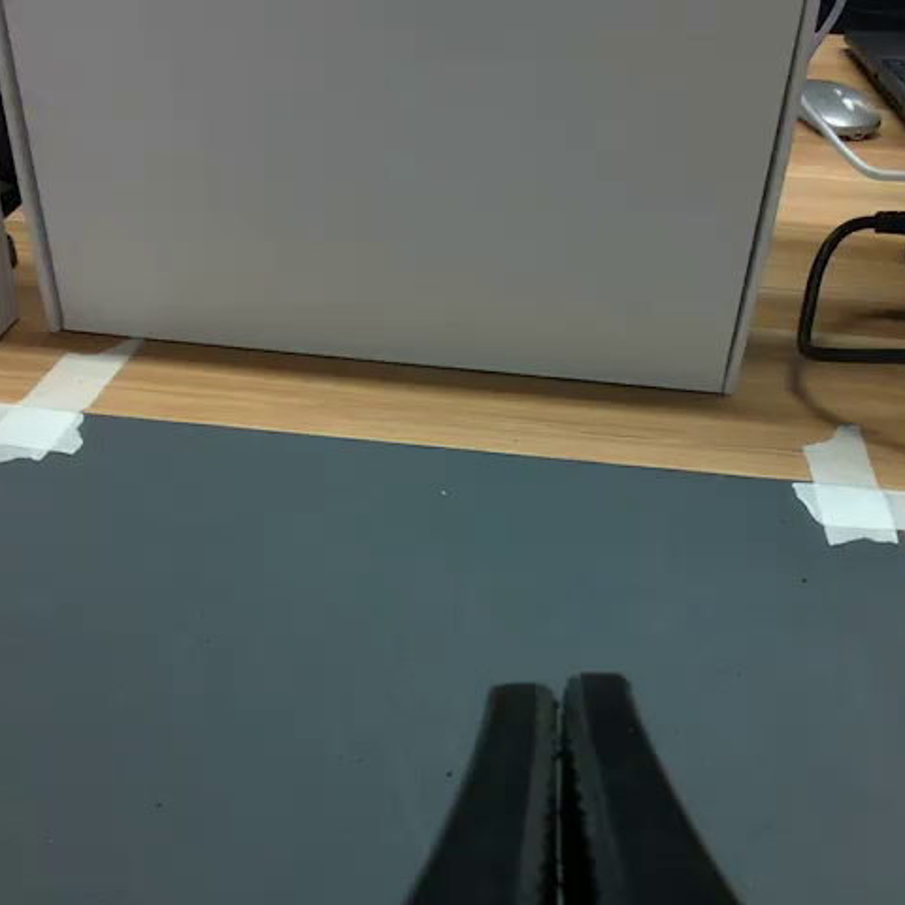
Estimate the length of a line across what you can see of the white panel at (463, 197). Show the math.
Actual size ≈ 35.3 cm
Endpoints: (25, 197), (779, 197)
Size in the image = 779 − 25 = 754 px
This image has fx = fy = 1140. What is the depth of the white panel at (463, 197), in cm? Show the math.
Distance from the camera = focal length × actual size / size in the image = 1140 × 35.3 / 754 = 53.4 cm
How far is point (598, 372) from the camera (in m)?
0.58
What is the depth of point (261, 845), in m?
0.34
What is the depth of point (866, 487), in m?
0.52
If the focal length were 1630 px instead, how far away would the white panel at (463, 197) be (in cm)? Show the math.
Distance from the camera = focal length × actual size / size in the image = 1630 × 35.3 / 754 = 76.3 cm
